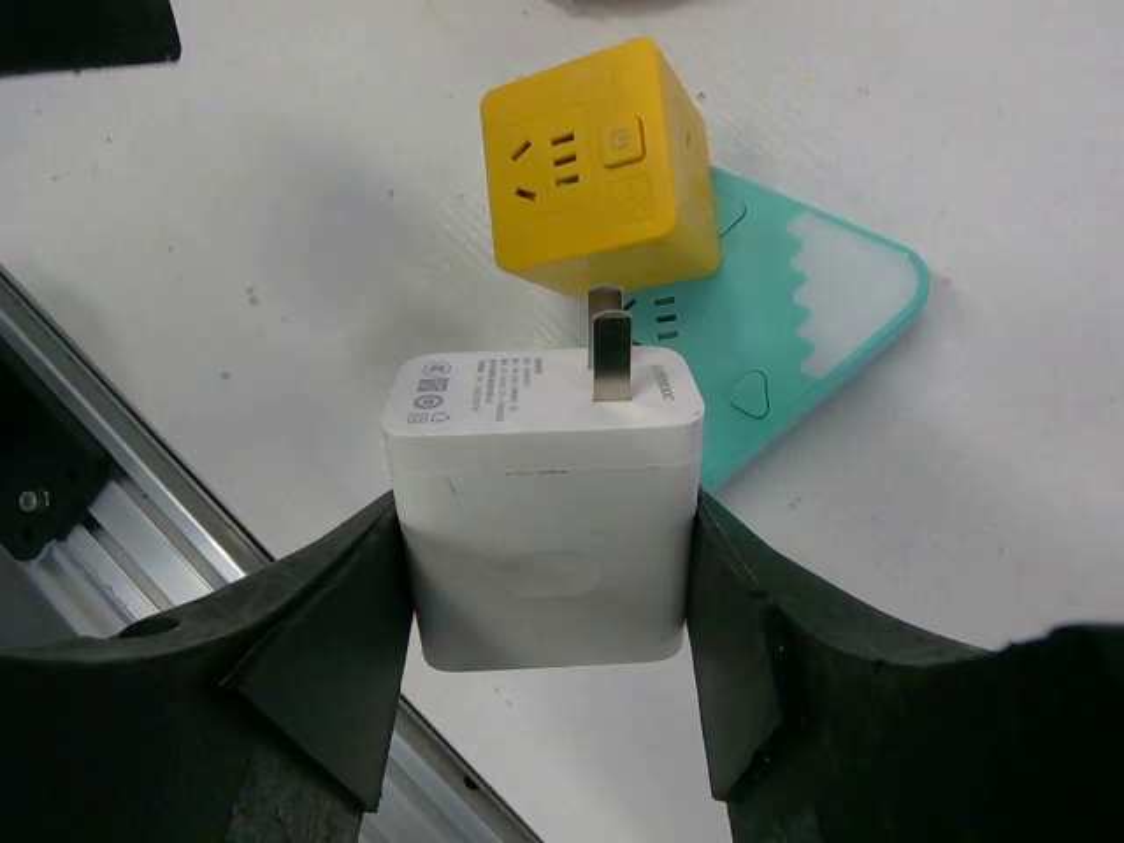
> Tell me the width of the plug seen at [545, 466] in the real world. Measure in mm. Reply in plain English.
It measures about 52 millimetres.
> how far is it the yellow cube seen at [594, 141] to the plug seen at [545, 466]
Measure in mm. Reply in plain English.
It comes to 125 millimetres.
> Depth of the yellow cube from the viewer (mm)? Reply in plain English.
About 201 millimetres.
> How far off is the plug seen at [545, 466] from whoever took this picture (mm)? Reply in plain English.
114 millimetres, roughly.
